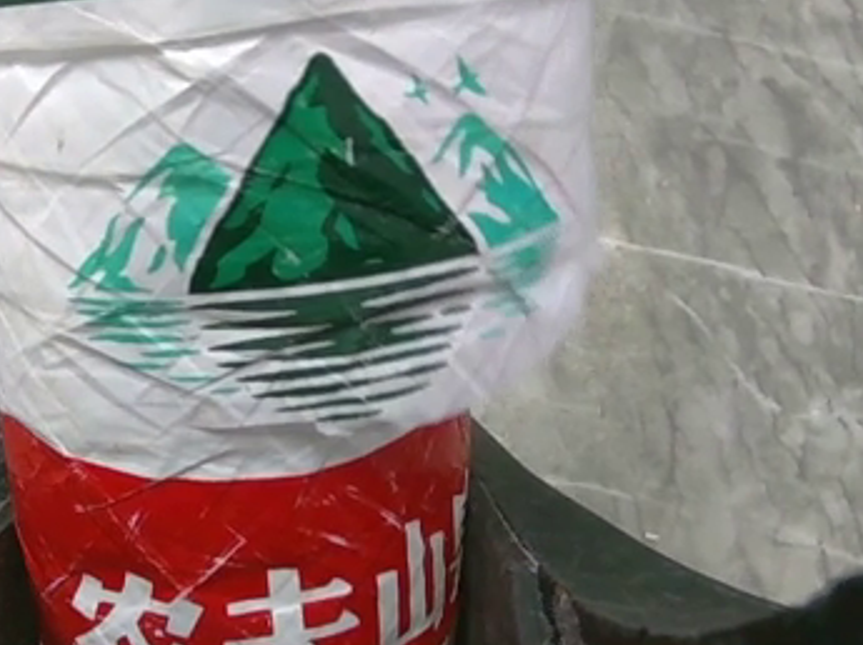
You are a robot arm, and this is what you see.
If a hand at the photo's centre retreats from the bottle @ <266, 58>, does it go right or left? right
To look directly at the label @ <248, 633>, should a person facing the camera head-on turn left or right? right
